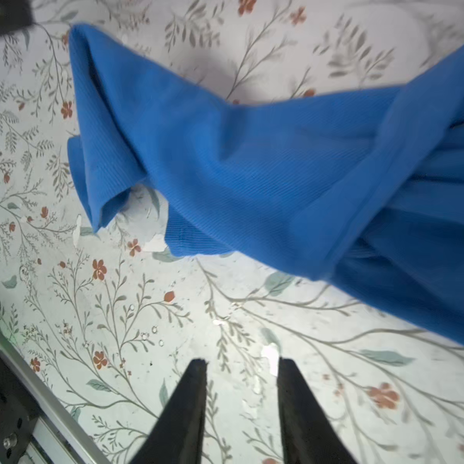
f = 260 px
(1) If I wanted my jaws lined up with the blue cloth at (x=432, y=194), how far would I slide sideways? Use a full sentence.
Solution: The side-to-side move that centers the gripper on the blue cloth is 9.4 cm to the right.
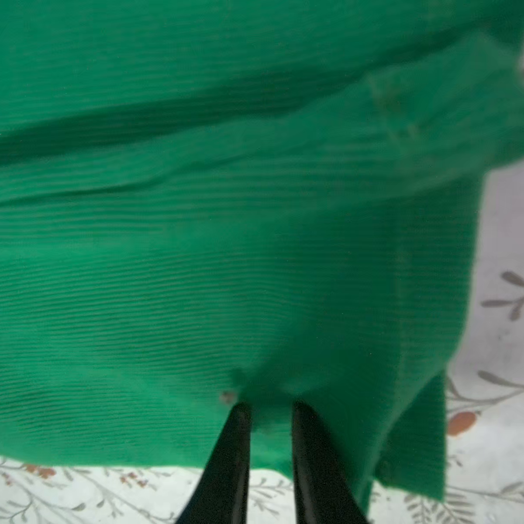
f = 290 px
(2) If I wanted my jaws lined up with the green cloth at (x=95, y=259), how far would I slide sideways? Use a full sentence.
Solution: The side-to-side move that centers the gripper on the green cloth is 4.7 cm to the left.
